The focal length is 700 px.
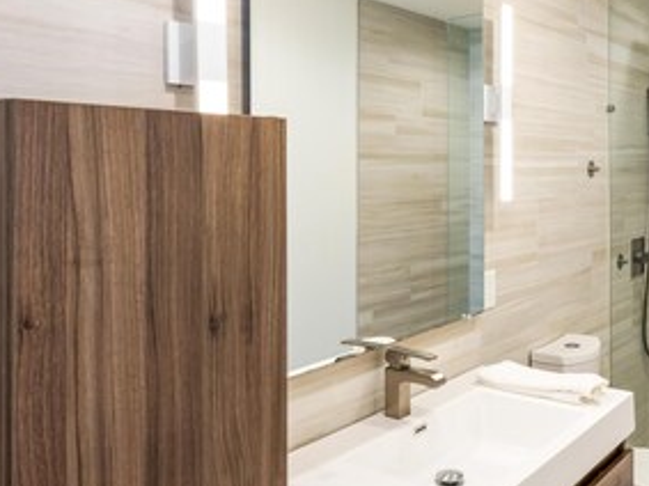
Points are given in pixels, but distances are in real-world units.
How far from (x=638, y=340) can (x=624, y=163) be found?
2.66 ft

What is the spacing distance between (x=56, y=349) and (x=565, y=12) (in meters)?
2.33

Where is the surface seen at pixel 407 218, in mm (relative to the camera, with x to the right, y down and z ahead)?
(235, -71, 1955)

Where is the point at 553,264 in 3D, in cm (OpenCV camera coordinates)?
(87, 8, 262)

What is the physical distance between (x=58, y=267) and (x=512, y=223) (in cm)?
171

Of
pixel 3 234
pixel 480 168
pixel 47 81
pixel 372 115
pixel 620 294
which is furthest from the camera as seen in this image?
pixel 620 294

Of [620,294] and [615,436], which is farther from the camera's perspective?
[620,294]

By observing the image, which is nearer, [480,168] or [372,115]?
[372,115]

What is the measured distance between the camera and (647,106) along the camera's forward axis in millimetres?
2986

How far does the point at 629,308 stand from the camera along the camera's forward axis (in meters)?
3.11

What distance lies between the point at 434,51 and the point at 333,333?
853 millimetres

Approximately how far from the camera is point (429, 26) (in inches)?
76.9

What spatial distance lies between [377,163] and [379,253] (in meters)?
0.24

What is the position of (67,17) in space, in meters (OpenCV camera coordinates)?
(-0.43, -0.39, 1.21)

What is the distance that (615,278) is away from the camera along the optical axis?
3.07 m

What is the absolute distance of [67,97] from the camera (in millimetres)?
1221

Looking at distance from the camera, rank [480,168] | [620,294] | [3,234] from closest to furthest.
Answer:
[3,234] < [480,168] < [620,294]

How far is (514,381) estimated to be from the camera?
6.71 ft

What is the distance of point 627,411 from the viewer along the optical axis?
194 centimetres

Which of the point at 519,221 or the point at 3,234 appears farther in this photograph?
the point at 519,221

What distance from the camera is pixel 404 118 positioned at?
6.27ft

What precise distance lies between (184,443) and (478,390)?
1.16 metres

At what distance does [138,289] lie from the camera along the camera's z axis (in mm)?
1028
